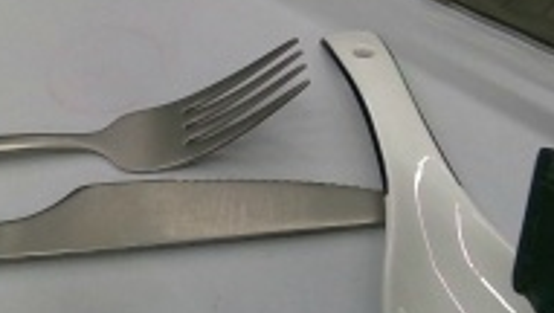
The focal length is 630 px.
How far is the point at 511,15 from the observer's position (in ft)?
0.682

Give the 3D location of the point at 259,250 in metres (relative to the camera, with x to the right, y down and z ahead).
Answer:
(-0.005, 0.024, 0.162)

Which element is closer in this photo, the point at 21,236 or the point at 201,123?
the point at 21,236

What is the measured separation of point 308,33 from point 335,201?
6.7 centimetres

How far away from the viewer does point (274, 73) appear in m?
0.179

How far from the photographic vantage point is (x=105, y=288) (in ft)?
0.503

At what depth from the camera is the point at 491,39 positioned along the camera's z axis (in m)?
0.209

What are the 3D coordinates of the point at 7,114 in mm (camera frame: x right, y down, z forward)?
(-84, -13, 186)

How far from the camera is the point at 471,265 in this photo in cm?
14.9

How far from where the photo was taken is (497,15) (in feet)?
0.692

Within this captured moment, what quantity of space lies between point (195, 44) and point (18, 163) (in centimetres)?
6.9

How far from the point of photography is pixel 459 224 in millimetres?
155

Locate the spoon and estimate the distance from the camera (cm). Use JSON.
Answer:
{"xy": [442, 279], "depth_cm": 14.8}

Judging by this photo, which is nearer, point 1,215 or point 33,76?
point 1,215

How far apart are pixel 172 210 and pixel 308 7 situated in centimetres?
9.1

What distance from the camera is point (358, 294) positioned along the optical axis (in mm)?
156

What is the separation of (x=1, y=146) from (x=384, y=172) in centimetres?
10.7

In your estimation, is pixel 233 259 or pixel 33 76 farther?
pixel 33 76
